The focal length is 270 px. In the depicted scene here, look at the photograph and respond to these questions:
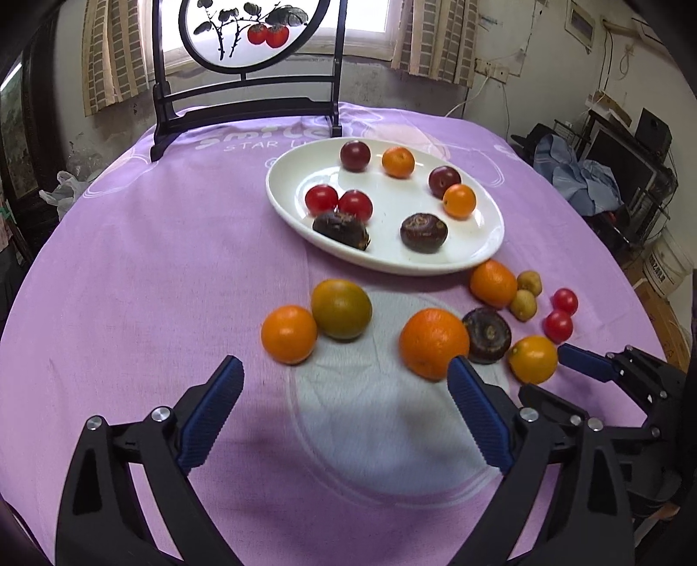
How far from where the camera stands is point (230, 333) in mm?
176

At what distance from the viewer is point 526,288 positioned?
214 millimetres

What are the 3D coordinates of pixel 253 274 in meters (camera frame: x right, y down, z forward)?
(-0.074, -0.010, 0.208)

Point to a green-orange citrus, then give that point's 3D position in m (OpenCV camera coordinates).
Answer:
(341, 308), at (-0.002, 0.013, 0.163)

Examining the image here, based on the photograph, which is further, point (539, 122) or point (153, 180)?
point (539, 122)

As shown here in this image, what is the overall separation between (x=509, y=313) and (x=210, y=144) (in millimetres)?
494

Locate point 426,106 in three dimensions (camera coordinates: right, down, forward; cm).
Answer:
(36.2, -79.3, 94.6)

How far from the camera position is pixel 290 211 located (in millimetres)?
242

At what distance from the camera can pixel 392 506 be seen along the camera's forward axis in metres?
0.111

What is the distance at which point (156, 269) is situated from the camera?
20.2 centimetres

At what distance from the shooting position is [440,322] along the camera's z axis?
0.150 metres

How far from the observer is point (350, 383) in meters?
0.162

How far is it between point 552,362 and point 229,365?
0.205m

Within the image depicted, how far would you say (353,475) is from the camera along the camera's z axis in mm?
124

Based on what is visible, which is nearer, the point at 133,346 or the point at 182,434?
the point at 182,434

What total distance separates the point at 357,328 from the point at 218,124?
1.704ft

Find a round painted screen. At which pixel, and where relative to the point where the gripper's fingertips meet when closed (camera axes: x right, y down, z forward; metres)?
(248, 109), offset (-0.179, -0.368, 0.269)

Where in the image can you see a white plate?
(488, 248)

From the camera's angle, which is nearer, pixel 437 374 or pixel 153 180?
pixel 437 374

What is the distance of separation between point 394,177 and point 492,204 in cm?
12.9
